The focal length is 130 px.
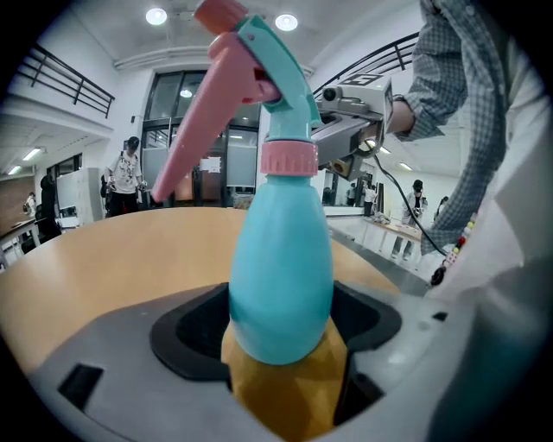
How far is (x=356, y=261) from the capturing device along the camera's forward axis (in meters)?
0.249

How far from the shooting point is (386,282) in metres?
0.177

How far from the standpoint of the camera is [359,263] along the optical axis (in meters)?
0.238

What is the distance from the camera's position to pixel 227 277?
184mm

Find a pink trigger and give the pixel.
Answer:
(203, 113)

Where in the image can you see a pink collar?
(289, 160)

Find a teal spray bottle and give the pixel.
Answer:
(281, 277)

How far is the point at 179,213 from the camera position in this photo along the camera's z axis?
49.9 cm
